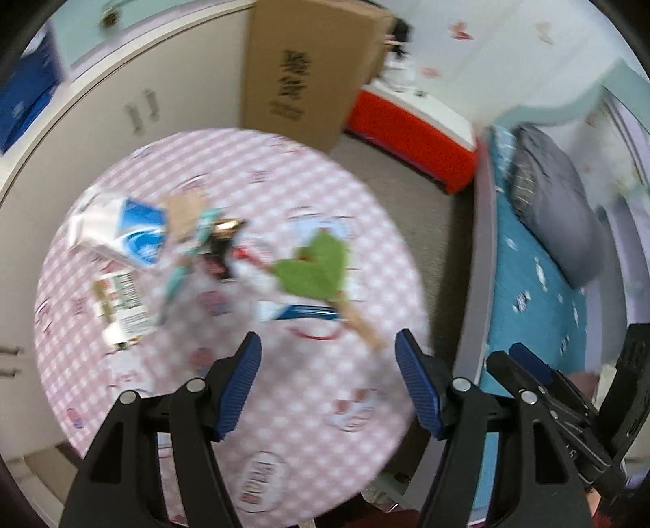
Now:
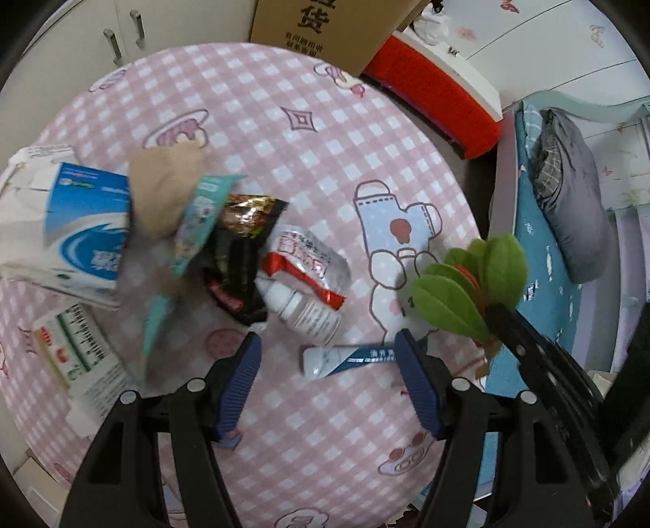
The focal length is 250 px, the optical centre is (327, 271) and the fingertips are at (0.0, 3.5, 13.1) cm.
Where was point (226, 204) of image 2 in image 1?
[216, 223]
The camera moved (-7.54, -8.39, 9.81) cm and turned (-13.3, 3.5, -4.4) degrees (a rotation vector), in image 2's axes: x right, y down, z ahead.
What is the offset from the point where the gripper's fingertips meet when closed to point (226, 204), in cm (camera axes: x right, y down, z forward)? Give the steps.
Same point in image 1: (216, 223)
Lens distortion: too large to triangulate
Depth ≈ 13.7 cm
Right of the camera ≈ -6.0 cm
Down from the camera ≈ -4.0 cm
Offset = (right, down, depth) - fingertips = (-6.0, -4.0, 13.7) - (0.0, 3.5, 13.1) = (-6.0, -7.5, 0.6) cm
Is that point where the fingertips would close? no
